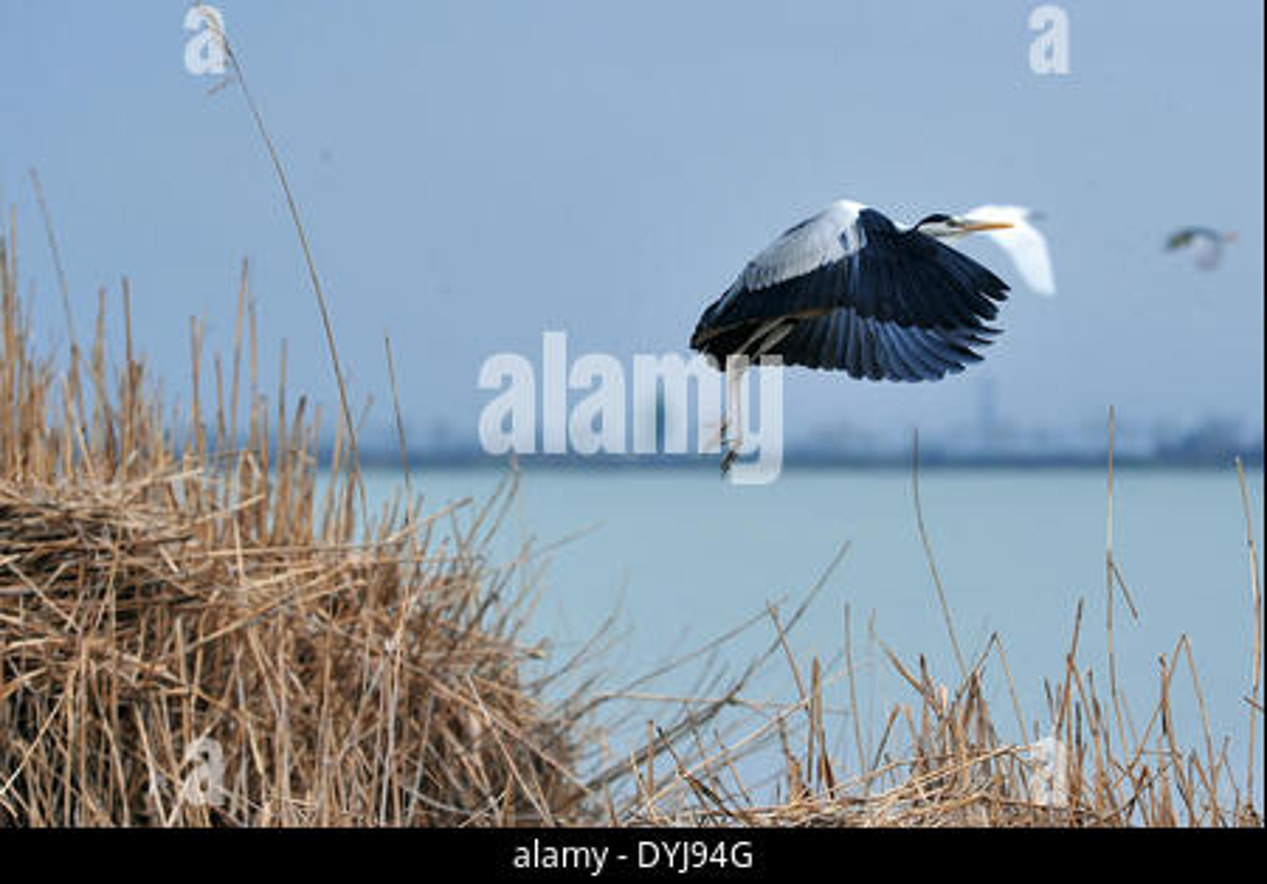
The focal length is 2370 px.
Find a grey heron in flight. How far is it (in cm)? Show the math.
Location: (857, 302)
Edge pixels: (691, 336), (998, 277)
Size in pixels = √((998 − 691)² + (336 − 277)²) = 313 px
Actual size ≈ 64.0 cm
Distance from the camera = focal length × actual size / size in pixels = 2370 × 64.0 / 313 = 484.6 cm
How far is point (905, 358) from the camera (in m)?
4.96
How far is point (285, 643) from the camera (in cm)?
545.6
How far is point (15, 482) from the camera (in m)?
5.36
